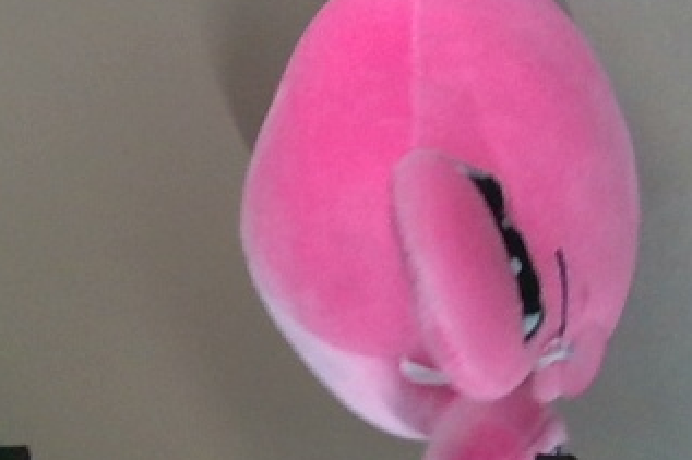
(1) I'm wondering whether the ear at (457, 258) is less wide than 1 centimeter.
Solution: no
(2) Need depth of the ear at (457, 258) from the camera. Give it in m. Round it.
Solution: approx. 0.20 meters
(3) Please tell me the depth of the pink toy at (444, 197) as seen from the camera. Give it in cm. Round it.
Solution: approx. 20 centimeters
